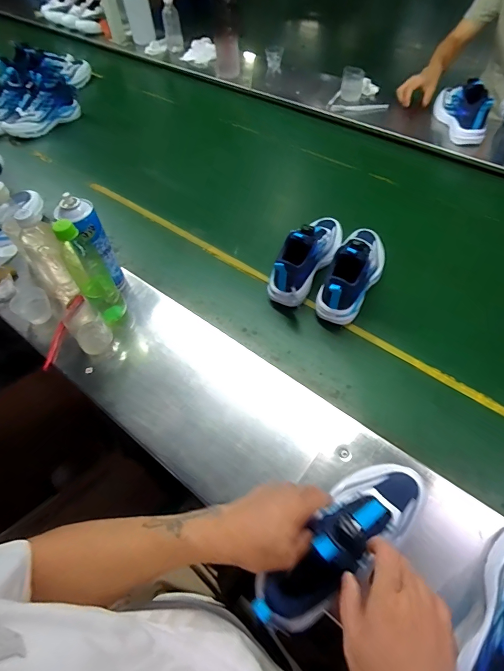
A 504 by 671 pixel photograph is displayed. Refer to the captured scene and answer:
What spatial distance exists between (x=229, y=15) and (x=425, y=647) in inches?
59.70

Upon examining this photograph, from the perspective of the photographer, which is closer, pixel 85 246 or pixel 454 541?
pixel 454 541

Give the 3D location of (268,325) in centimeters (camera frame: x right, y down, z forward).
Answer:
(3.2, -1.9, 74.6)

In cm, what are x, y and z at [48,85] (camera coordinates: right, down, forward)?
(-63.7, -78.5, 117.5)

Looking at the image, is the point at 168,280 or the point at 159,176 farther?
the point at 159,176

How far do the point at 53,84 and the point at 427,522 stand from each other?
151.1 centimetres

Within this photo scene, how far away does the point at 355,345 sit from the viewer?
70.5 cm

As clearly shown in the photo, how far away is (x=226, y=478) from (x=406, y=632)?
0.285m

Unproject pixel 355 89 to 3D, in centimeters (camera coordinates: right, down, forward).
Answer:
(31.6, -75.4, 114.9)

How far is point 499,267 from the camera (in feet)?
2.578

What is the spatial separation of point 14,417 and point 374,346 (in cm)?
86.1

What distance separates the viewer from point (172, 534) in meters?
0.389

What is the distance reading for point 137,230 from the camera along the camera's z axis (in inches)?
36.41

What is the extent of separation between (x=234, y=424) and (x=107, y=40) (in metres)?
1.743

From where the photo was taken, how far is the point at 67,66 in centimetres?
130.1

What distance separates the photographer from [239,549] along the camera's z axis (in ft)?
1.267

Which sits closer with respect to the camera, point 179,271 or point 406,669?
point 406,669

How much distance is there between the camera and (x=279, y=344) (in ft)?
2.364

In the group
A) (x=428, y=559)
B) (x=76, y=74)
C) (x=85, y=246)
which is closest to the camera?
(x=428, y=559)

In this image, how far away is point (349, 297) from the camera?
2.270 ft

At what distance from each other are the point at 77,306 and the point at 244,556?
568 mm

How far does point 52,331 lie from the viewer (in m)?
0.741

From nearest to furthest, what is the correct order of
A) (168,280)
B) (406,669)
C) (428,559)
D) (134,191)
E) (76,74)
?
(406,669), (428,559), (168,280), (134,191), (76,74)
